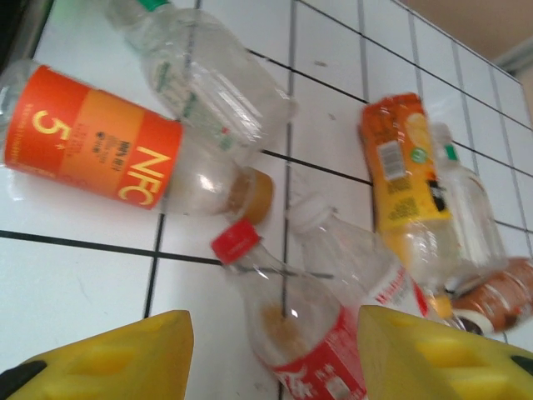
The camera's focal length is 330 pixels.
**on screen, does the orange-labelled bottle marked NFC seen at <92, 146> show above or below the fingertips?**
Above.

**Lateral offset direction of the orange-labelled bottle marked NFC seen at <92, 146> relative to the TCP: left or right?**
Left.

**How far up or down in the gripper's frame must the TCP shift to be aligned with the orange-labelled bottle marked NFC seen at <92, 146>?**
1.0 in up.

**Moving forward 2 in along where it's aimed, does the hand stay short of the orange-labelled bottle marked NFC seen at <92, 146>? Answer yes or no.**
Yes.

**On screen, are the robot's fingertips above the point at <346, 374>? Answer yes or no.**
Yes.

